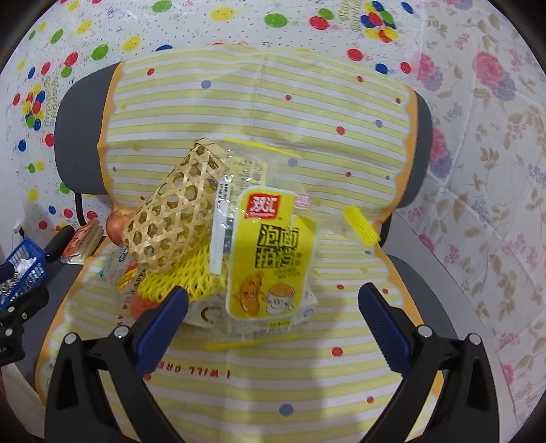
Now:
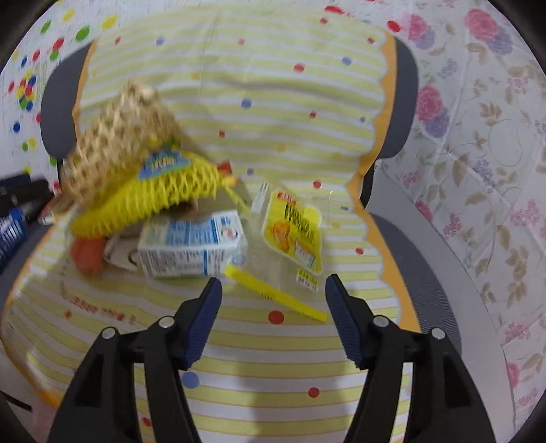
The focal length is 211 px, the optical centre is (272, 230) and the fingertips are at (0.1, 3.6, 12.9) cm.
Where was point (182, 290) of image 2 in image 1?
[267, 342]
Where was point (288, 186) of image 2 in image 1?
[319, 234]
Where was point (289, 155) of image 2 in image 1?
[324, 208]
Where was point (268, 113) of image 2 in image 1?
[310, 172]
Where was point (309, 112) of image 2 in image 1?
[345, 172]
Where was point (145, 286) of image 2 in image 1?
[229, 342]
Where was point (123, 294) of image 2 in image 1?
[207, 352]
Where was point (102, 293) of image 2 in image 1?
[180, 352]
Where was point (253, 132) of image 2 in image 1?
[296, 189]
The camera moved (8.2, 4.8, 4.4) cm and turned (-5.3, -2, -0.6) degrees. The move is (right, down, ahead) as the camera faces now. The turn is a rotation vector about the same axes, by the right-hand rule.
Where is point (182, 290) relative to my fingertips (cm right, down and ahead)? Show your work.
In image 1: (267, 342)
Lens distortion: large, but it mostly cancels out here
Corrected for the turn = (267, 342) rotated by (5.3, 2, 0.6) degrees = (273, 318)
Shift in x = 273 - 182 = 91 px
Pixels from centre = 273 - 272 = 1 px
Depth = (focal length × move right - pixels from centre × move ahead) / shift = (211 × 8.2 - 1 × 4.4) / 91 = (1730.2 - 4.4) / 91 = 1725.8 / 91 = 19.0 cm
Right of the camera ≈ -8.9 cm
Down from the camera ≈ 6.0 cm
From the fingertips = (right, down, depth) - fingertips = (-8.9, 6.0, 19.0) - (0.1, 3.6, 12.9) = (-9.0, 2.4, 6.1) cm
Between the fingers? no
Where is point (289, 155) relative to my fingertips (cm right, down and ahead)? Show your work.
In image 1: (324, 208)
Lens distortion: small
Corrected for the turn = (324, 208) rotated by (5.3, 2, 0.6) degrees = (333, 188)
Shift in x = 333 - 289 = 44 px
Pixels from centre = 333 - 272 = 61 px
Depth = (focal length × move right - pixels from centre × move ahead) / shift = (211 × 8.2 - 61 × 4.4) / 44 = (1730.2 - 268.4) / 44 = 1461.8 / 44 = 33.2 cm
Right of the camera ≈ 2.9 cm
Down from the camera ≈ -12.3 cm
From the fingertips = (right, down, depth) - fingertips = (2.9, -12.3, 33.2) - (0.1, 3.6, 12.9) = (2.8, -15.9, 20.3) cm
Between the fingers? no
